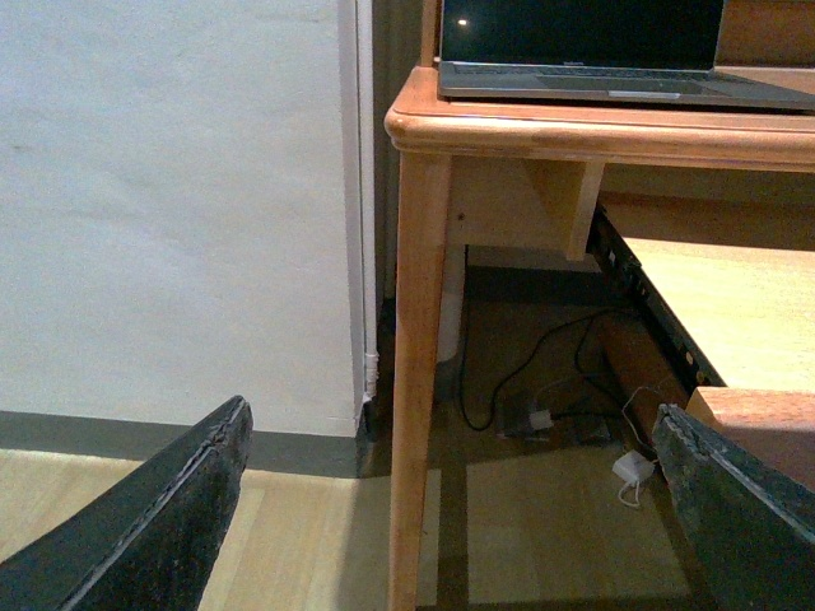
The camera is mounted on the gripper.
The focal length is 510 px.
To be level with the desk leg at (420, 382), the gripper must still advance 12 inches.
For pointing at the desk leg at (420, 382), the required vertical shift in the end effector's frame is down.
